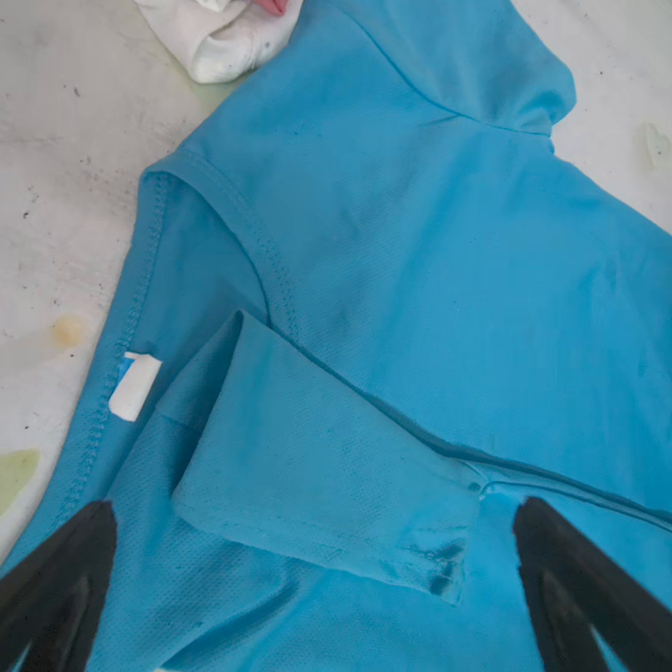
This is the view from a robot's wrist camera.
Question: how far in front of the tool tip is the blue cloth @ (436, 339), along the approach
In cm, please. Tell me briefly.
Answer: Approx. 13.9 centimetres.

Question: How far across, left or right, is the blue cloth from the jaws (cm)? Tell me briefly.
Answer: Approximately 6.7 centimetres right.

